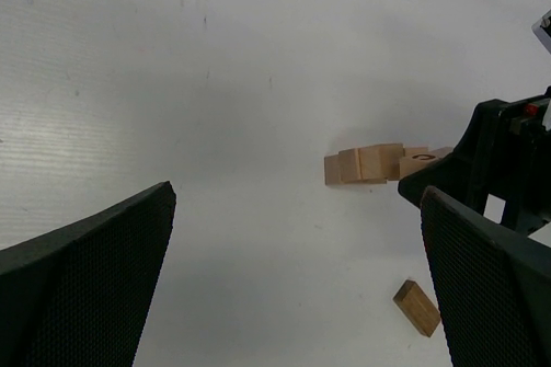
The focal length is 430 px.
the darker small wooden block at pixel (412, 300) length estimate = 2.5 inches.
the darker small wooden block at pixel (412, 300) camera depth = 18.4 inches.
